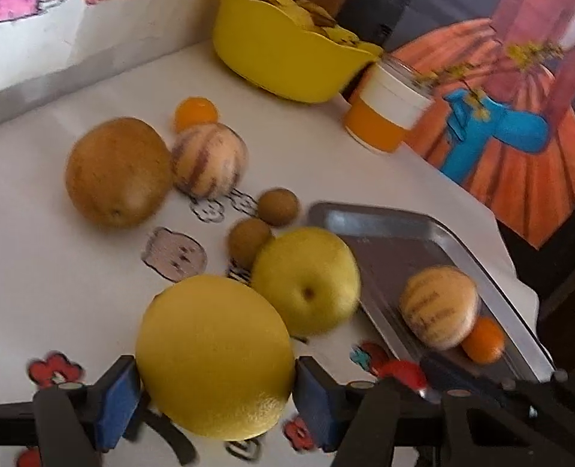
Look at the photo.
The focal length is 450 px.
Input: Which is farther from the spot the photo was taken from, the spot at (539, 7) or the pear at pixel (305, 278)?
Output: spot at (539, 7)
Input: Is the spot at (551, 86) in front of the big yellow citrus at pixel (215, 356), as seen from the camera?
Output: No.
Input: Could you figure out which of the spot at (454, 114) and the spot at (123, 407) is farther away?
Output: spot at (454, 114)
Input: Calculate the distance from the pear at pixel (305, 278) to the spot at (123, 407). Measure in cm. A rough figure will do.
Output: 11
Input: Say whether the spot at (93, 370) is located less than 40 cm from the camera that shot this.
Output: Yes.
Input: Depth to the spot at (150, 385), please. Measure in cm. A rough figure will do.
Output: 12
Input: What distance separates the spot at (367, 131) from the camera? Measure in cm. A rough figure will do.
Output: 51
